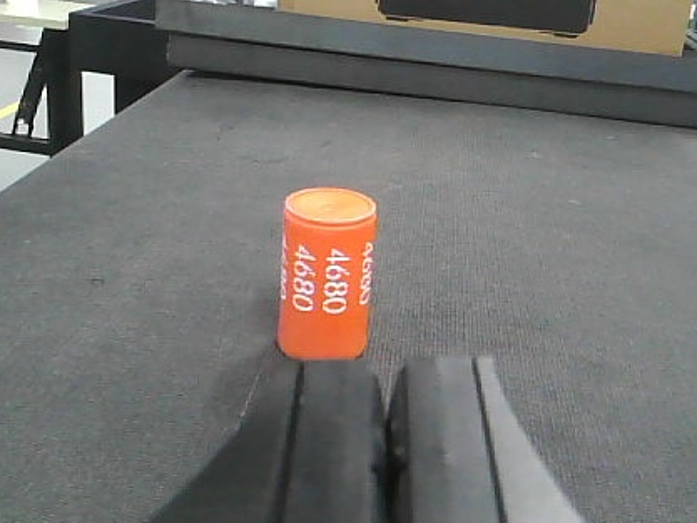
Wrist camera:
How far back from the lens is the orange cylinder at pixel (325, 273)?
Answer: 15.3 inches.
Camera distance of pixel (594, 413)?
Answer: 15.6 inches.
In this picture, how far from the camera is pixel (577, 470)?
Answer: 14.1 inches.
What's the distance to pixel (555, 395) from the camera position?
Answer: 16.0 inches.
What is the depth value of pixel (646, 298)?
Answer: 20.1 inches.
How far does pixel (298, 259) lie from the point of view of this shot?
Answer: 15.3 inches.
Estimate the distance that separates pixel (577, 470) and the orange cylinder at pixel (325, 273).
Answer: 5.4 inches.
